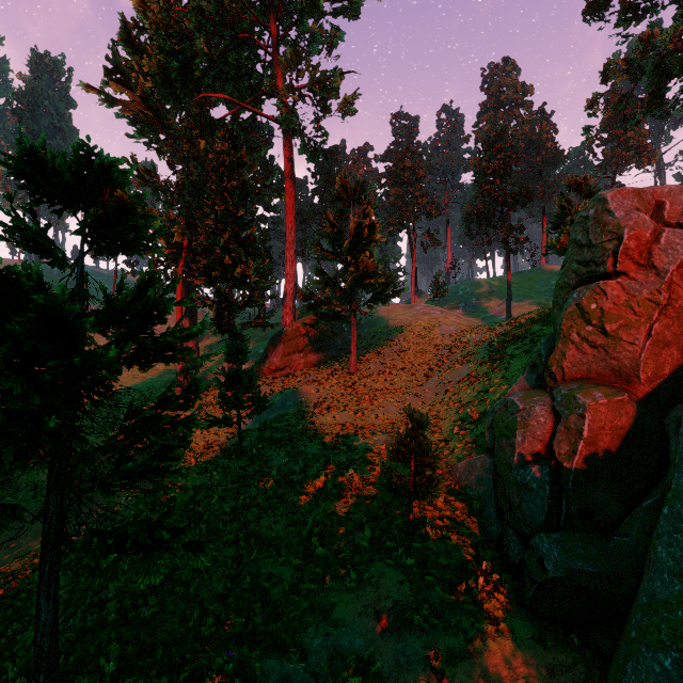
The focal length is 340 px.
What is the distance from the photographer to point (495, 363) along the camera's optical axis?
18.1 m

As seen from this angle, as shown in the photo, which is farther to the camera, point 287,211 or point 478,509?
point 287,211

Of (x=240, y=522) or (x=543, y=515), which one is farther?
(x=240, y=522)

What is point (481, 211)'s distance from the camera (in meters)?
40.5

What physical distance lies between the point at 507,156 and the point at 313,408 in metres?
39.1

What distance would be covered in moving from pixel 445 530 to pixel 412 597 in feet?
8.09

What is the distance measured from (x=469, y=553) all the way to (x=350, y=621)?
150 inches

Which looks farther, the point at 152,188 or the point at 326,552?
the point at 152,188

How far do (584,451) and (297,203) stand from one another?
76.9 m

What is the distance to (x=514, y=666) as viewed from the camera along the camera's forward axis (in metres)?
6.95

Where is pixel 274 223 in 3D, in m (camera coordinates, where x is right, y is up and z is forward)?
(-12.01, 21.23, 61.47)

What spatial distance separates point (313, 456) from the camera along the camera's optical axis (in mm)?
15875

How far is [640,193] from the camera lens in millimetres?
11016

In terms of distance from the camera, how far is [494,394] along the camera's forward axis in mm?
15625

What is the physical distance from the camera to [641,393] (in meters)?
9.29

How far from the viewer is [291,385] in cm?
3034

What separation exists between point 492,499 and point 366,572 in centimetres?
472

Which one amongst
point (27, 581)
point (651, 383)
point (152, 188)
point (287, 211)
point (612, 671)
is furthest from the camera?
point (152, 188)

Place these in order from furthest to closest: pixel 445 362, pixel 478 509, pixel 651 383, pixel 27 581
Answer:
pixel 445 362
pixel 27 581
pixel 478 509
pixel 651 383

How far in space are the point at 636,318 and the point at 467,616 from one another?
8988mm

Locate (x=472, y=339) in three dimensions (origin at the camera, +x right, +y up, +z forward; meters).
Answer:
(11.51, 0.14, 30.06)

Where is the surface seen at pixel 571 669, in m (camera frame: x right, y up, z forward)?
(4.59, -6.55, 6.82)

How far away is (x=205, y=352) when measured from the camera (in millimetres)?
49812
